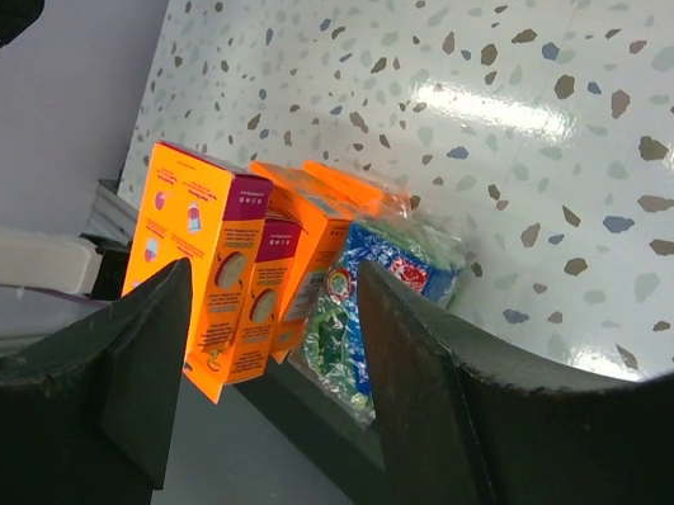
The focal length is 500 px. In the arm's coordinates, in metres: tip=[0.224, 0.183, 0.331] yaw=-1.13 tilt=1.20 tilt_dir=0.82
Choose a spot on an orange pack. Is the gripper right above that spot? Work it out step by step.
Orange pack: pixel (204, 206)
Spot straight below the gripper: (564, 282)
Gap right in the image ≈ -0.166 m
Gap up in the image ≈ 0.053 m
Image right, in the arm's axes = (cos(yaw), sin(yaw)) = (cos(-1.13), sin(-1.13)) = (0.427, -0.904)
Image up, in the arm's axes = (-sin(yaw), cos(yaw)) = (0.904, 0.427)
Move = gap right × image right + gap up × image up = -0.166 × (0.427, -0.904) + 0.053 × (0.904, 0.427) = (-0.023, 0.173) m
Target = tip + move = (0.224, 0.183) + (-0.023, 0.173) = (0.201, 0.356) m
Distance to move = √((-0.023)² + 0.173²) = 0.175 m
Lined up (within 0.02 m)? 0.175 ≥ 0.02, so no
